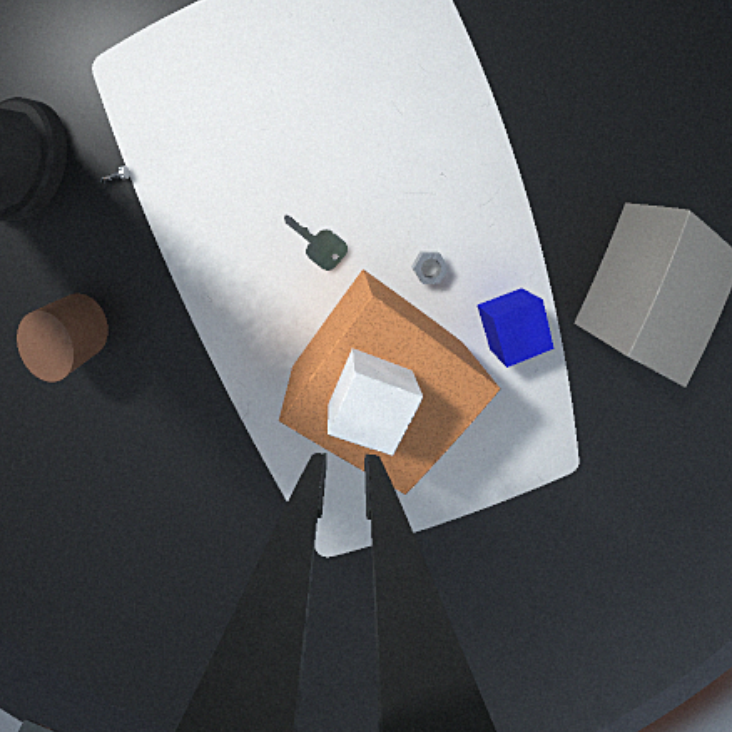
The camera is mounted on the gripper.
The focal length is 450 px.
The block seen at (373, 403) nearer to the lens than the bolt seen at (121, 174)? True or false?
True.

Is it the case that the key seen at (321, 244) is closer to the camera than the box seen at (398, 346)? True or false?
False.

how far away is the nut seen at (437, 274) from the camera in this shot
No need to be exact. Answer in a sentence.
Relative to the camera, the nut seen at (437, 274) sits at a depth of 0.27 metres.

Taking the spot at pixel (480, 194) as the reference, how far behind it is the spot at pixel (717, 572) in depth? No need to be exact. Answer in a sentence.
The extra depth of the spot at pixel (717, 572) over the spot at pixel (480, 194) is 0.19 metres.

The cylinder seen at (61, 336) is how far from the camera? No need to be exact. Answer in a sentence.
The estimated depth of the cylinder seen at (61, 336) from the camera is 0.23 metres.

How far from the camera would you say the spot at pixel (243, 390) is? No need to be exact. Answer in a sentence.
From where the picture was taken, the spot at pixel (243, 390) is about 0.30 metres away.

